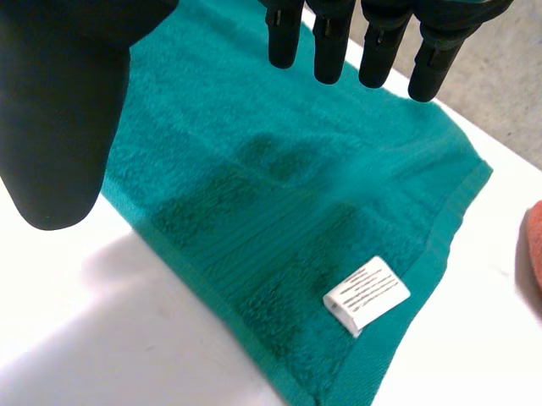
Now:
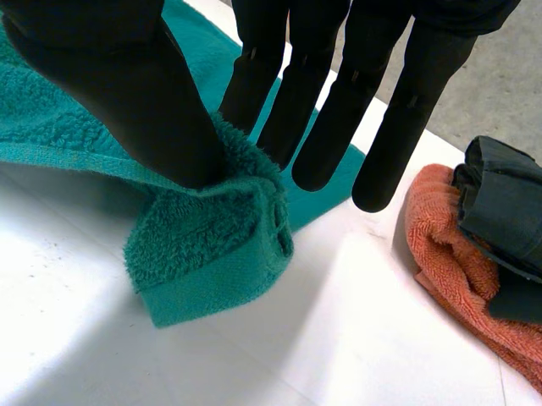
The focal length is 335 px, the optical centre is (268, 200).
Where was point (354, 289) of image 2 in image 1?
[485, 325]
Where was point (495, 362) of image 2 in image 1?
out of view
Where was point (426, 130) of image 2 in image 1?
[525, 162]
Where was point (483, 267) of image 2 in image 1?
out of view
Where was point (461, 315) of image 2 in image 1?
out of view
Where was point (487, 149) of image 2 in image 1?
out of view
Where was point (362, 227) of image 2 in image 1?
[483, 258]
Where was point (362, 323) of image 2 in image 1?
[500, 365]
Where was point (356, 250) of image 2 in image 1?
[481, 282]
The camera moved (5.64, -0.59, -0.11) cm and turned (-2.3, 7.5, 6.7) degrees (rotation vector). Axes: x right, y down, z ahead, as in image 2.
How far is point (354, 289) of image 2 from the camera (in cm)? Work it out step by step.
In image 1: (485, 325)
Lens distortion: small
With the camera's turn undone = (485, 325) rotated by (2.3, -7.5, -6.7) degrees = (436, 280)
Disparity in x = 436 − 354 = 82 px
Pixels from centre = 436 − 268 = 168 px
Depth = (focal length × move right − pixels from centre × move ahead) ÷ disparity = (335 × 5.64 − 168 × (-0.11)) ÷ 82 = (1889.4 − (-18.48)) ÷ 82 = 1907.88 ÷ 82 = 23.3 cm
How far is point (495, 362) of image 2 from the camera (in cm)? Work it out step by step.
In image 1: out of view, so can't triangulate
Depth ≈ 22.9 cm
